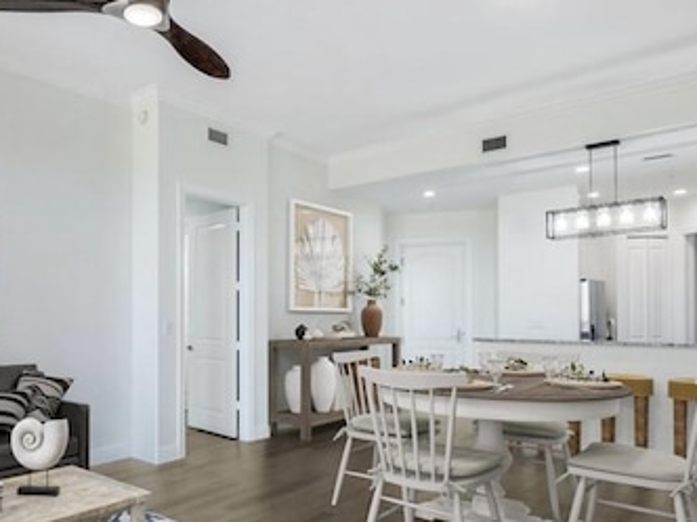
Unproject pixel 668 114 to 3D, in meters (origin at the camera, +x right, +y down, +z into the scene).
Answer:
(2.25, -1.02, 4.87)

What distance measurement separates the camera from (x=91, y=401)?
13.8 ft

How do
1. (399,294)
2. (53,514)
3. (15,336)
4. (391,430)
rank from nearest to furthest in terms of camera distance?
(53,514) < (391,430) < (15,336) < (399,294)

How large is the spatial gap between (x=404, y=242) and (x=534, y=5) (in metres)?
4.79

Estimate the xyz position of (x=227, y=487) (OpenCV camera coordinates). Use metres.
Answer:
(-0.85, 1.59, 3.75)

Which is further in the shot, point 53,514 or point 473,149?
point 473,149

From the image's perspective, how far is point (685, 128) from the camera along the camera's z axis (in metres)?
4.91

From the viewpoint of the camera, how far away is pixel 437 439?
3.11 metres

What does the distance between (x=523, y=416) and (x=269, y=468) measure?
2265 millimetres

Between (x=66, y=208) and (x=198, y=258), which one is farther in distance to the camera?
(x=198, y=258)

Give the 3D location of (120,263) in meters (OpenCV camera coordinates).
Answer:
(-1.93, 0.02, 4.56)

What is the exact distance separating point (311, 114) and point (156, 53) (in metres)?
1.69

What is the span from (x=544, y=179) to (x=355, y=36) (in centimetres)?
318

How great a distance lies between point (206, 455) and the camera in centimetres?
459

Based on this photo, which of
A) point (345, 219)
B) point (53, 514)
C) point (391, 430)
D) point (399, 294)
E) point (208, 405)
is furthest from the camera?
point (399, 294)

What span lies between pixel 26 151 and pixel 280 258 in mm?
2752

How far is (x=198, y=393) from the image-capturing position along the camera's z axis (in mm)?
5729

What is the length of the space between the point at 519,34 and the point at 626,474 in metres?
2.76

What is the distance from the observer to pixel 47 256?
13.2ft

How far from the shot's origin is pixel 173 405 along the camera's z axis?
14.6 ft

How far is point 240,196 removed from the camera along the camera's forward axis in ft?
17.6

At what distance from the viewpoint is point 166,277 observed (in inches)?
179

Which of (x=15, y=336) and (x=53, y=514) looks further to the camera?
(x=15, y=336)
